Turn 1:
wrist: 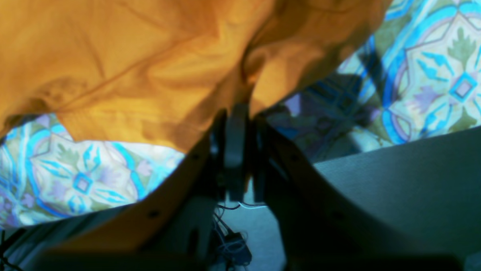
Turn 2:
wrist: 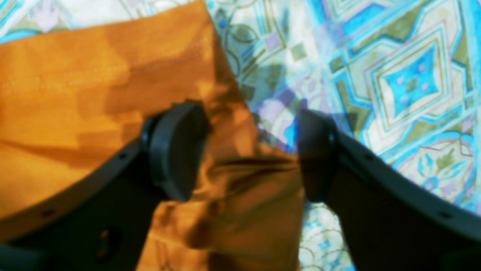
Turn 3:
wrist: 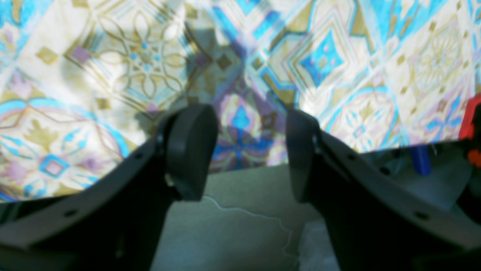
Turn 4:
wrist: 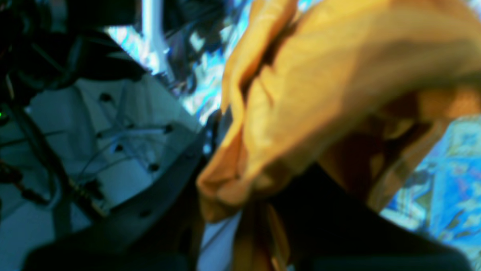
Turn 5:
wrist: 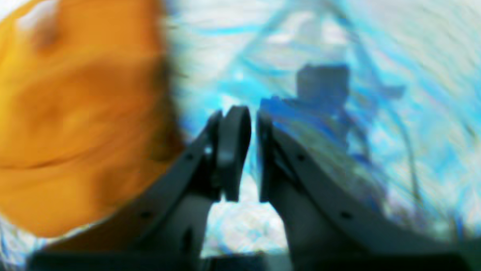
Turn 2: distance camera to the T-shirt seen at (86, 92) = 8.7 cm
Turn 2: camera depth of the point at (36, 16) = 8.6 cm
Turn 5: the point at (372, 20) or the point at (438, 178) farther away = The point at (438, 178)
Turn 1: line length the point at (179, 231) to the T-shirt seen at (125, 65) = 9.3 cm
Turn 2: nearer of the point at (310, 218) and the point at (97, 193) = The point at (97, 193)
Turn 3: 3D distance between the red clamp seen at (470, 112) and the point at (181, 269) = 157.1 cm
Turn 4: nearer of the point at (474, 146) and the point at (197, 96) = The point at (474, 146)
